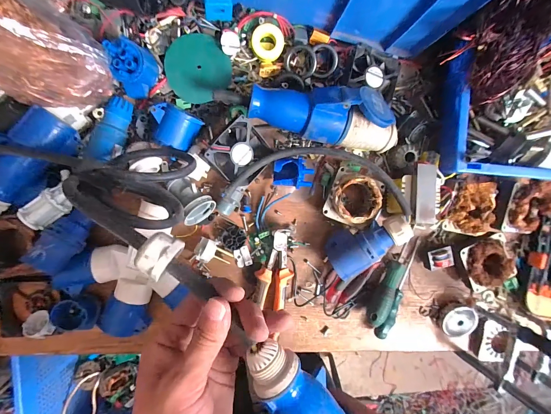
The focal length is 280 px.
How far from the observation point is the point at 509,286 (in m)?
0.516

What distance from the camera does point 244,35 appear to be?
0.418m

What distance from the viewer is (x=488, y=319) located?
0.495m

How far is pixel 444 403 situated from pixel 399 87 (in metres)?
1.557

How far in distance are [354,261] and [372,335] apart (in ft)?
0.552

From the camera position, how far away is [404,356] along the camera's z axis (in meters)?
1.268

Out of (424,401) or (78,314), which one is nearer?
(78,314)

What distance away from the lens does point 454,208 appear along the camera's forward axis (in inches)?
17.53

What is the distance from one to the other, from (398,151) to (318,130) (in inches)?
5.89

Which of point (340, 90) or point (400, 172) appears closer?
point (340, 90)

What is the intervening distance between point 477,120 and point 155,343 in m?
0.502

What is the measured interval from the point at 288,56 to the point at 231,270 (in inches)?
13.31

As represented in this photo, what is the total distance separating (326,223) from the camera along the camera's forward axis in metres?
0.470

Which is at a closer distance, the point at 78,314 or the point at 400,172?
the point at 78,314

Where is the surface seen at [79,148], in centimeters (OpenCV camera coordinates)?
(-25.7, -7.7, 36.9)

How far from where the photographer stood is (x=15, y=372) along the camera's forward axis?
2.383 ft

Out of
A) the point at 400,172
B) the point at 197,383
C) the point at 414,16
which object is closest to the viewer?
the point at 197,383

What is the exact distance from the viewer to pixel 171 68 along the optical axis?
1.323 feet

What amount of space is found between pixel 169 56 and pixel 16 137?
216mm

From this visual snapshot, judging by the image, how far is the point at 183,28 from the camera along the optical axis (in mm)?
405

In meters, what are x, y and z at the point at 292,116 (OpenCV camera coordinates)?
(0.023, -0.123, 0.386)

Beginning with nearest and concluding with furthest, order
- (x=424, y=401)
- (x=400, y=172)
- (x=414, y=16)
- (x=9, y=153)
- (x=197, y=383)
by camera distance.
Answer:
(x=197, y=383) < (x=9, y=153) < (x=414, y=16) < (x=400, y=172) < (x=424, y=401)

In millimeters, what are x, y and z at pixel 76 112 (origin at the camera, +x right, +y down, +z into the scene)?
(-272, -129, 387)
